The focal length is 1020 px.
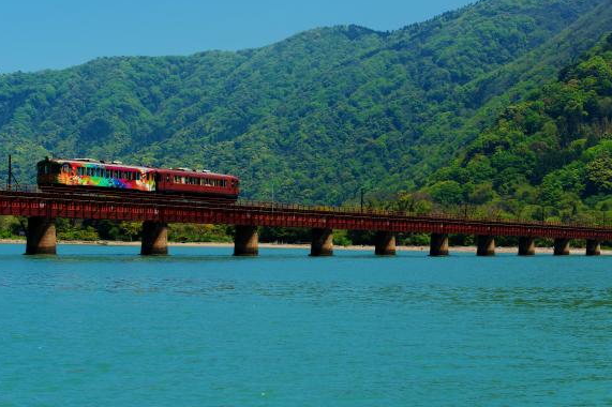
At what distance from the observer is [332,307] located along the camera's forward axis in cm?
6730

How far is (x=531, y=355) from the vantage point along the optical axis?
152 feet

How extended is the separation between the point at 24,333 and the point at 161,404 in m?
18.1

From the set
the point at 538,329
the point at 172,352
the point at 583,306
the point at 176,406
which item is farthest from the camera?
the point at 583,306

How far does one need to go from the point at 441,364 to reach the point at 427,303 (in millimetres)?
30455

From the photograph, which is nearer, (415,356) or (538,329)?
(415,356)

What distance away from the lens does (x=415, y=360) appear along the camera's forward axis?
1719 inches

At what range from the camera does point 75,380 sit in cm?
3664

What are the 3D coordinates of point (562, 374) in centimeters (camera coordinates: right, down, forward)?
(1015, 678, 4117)

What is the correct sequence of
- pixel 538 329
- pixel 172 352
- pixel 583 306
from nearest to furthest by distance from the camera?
pixel 172 352
pixel 538 329
pixel 583 306

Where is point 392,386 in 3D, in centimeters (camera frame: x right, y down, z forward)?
(314, 663, 3744)

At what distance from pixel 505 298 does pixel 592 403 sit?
45386 millimetres

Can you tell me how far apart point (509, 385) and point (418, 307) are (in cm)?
3082

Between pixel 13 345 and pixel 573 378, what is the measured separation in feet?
77.4

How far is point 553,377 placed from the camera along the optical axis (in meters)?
40.3

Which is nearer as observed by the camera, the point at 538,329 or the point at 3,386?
the point at 3,386

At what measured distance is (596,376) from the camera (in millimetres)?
40933

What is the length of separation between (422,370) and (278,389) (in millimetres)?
7483

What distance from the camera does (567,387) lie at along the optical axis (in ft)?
126

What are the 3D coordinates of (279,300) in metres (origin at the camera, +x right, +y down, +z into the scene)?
(-1.90, 6.84, 72.36)

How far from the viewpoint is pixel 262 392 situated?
1396 inches

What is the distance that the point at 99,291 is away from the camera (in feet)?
246
